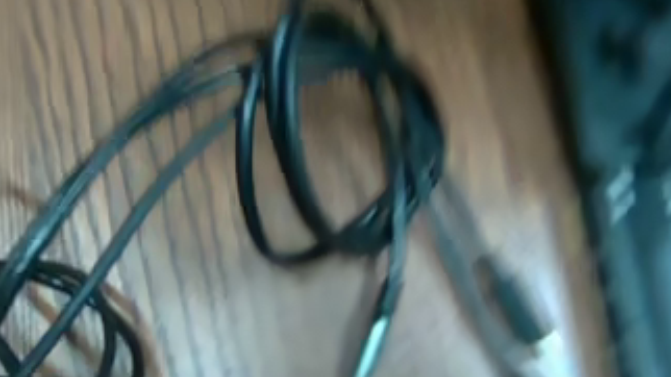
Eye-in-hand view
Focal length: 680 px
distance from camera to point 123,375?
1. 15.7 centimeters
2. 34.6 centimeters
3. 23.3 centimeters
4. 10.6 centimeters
3. 23.3 centimeters
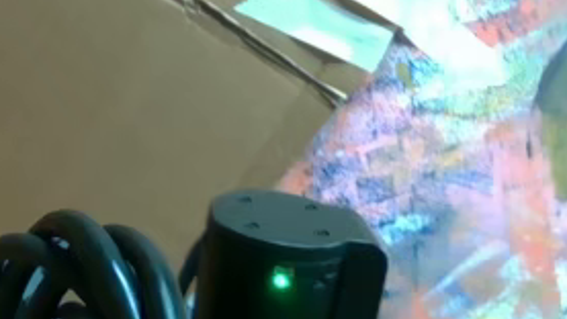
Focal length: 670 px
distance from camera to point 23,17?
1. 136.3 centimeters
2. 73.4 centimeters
2. 73.4 centimeters
